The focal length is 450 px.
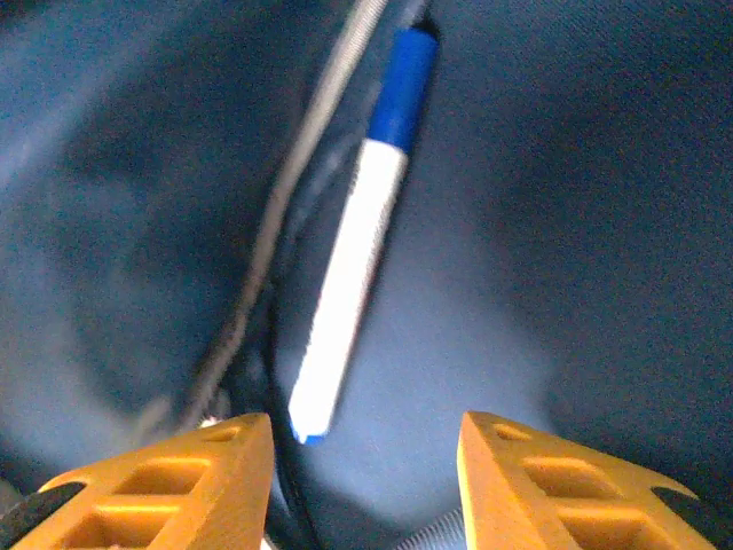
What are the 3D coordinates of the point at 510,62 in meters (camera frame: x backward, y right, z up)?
(-0.109, 0.036, 0.051)

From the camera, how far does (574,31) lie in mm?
98

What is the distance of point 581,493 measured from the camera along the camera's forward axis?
72 millimetres

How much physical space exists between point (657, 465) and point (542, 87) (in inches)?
3.23

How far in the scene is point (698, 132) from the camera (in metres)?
0.081

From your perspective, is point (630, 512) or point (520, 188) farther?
point (520, 188)

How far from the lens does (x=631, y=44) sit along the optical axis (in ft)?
0.294

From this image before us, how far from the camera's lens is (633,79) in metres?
0.089

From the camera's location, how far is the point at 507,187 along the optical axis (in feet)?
0.356

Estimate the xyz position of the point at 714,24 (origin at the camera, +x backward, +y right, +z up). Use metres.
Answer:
(-0.081, 0.063, 0.044)

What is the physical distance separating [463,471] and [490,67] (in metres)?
0.095

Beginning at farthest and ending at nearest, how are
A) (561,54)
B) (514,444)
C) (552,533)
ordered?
1. (561,54)
2. (514,444)
3. (552,533)

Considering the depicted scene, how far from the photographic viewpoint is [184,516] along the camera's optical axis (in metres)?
0.057

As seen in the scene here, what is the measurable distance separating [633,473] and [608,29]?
0.085 m

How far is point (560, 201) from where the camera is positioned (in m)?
0.099

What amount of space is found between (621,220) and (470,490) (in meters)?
0.061

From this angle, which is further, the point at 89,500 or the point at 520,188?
the point at 520,188

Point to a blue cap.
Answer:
(403, 89)
